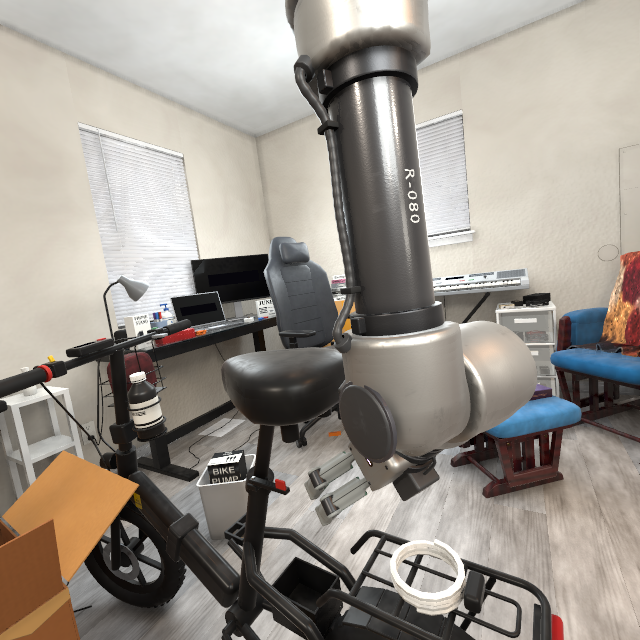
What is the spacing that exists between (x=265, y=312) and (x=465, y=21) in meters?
2.283

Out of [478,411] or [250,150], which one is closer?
[478,411]

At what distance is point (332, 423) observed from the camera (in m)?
2.359

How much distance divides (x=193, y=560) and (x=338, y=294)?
7.233 feet

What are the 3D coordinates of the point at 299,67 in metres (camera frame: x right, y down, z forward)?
(-0.012, -0.146, 0.196)

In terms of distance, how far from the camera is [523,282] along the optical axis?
6.877 feet

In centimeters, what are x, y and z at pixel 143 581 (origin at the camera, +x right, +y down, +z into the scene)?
(-58.0, 86.0, 111.7)

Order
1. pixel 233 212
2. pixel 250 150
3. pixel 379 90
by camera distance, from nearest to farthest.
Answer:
pixel 379 90 < pixel 233 212 < pixel 250 150

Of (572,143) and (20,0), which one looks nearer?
(20,0)

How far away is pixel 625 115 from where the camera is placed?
2024 millimetres

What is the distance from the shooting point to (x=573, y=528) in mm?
1224

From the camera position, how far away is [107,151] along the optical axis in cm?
211.8

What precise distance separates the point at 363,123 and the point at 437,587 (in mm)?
1334

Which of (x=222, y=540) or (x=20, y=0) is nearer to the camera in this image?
(x=222, y=540)

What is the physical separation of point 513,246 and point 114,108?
281.2cm

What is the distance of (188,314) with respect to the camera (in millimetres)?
2308

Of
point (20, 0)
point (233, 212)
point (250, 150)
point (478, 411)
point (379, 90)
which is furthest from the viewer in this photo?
point (250, 150)

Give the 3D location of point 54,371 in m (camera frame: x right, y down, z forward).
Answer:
(-0.601, 0.117, 0.769)

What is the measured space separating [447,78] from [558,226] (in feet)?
4.309

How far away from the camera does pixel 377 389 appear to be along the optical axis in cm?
20.4

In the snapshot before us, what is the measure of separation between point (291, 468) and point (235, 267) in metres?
1.585

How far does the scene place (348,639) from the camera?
1.960ft

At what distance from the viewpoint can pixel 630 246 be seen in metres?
2.104
